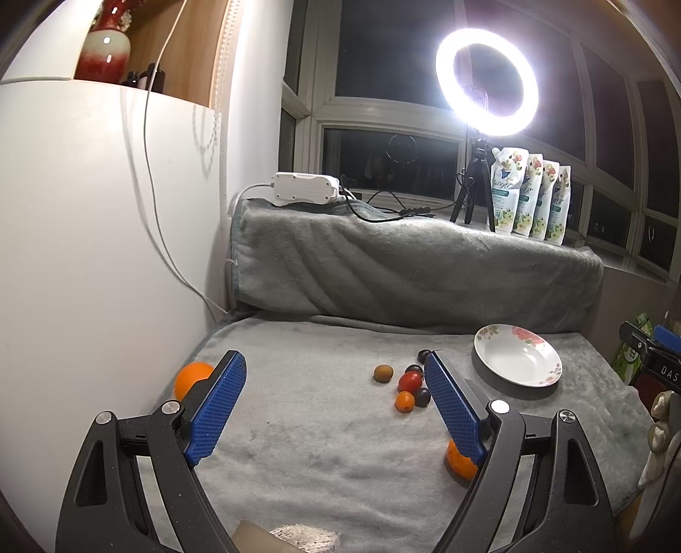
true distance pixel 190,351 to the grey blanket located at 307,447 - 25.6 cm
the small fruits located at 410,382 to pixel 490,257 dist - 26.1 cm
viewer distance to the grey blanket located at 307,447 - 24.5 cm
viewer distance to pixel 490,257 - 40.4 cm
range to the small fruits located at 410,382 - 32.2 cm
more remote of pixel 190,351 and pixel 393,321 - pixel 393,321
depth to pixel 195,313 - 39.2 cm
pixel 370,224 vs pixel 329,88 closest - pixel 370,224
